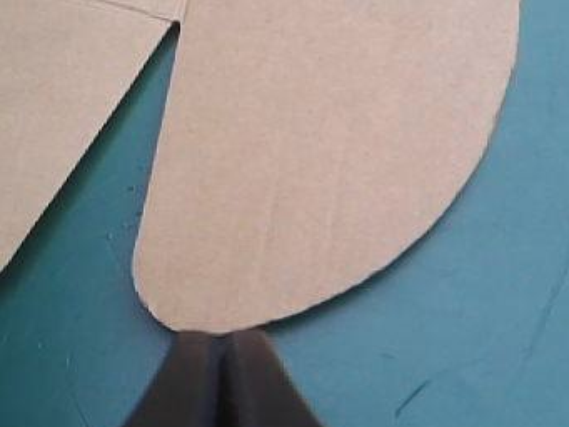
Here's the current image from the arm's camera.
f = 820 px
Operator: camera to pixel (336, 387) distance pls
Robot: 0.184 meters
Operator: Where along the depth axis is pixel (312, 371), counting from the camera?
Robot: 0.185 meters
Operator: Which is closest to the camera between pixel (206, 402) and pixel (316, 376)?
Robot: Pixel (206, 402)
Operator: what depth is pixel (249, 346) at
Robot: 0.112 meters
